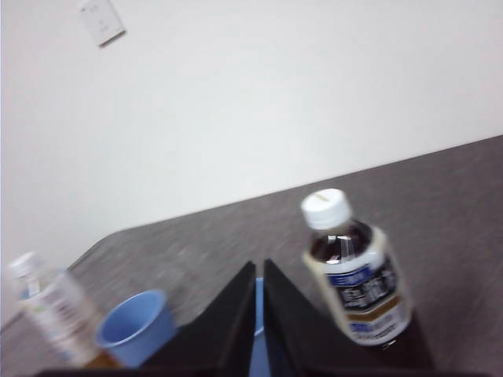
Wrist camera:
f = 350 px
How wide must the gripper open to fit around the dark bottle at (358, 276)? 55 millimetres.
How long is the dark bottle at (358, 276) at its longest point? 124 millimetres.
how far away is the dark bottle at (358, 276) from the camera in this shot 238 millimetres.
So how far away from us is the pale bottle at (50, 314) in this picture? 427 millimetres.
